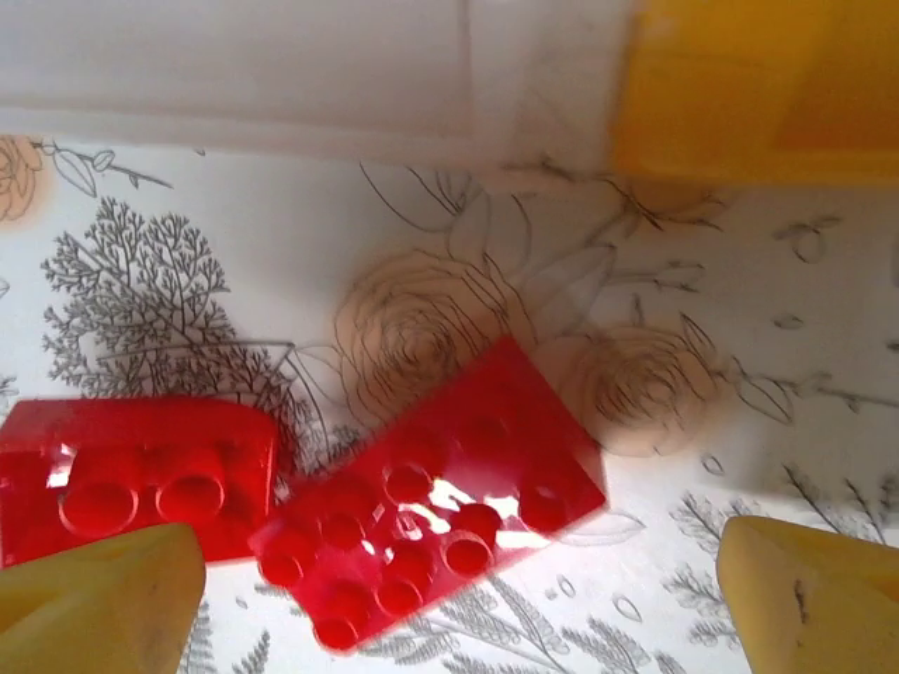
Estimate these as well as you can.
If one person said the long red lego @ (436,513) is left of the short red lego @ (134,478) and another said the short red lego @ (134,478) is left of the long red lego @ (436,513), which claim would be wrong, the first claim or the second claim?
the first claim

Should a planner that only sees the left half of the picture be able to grasp the short red lego @ (134,478)?
yes

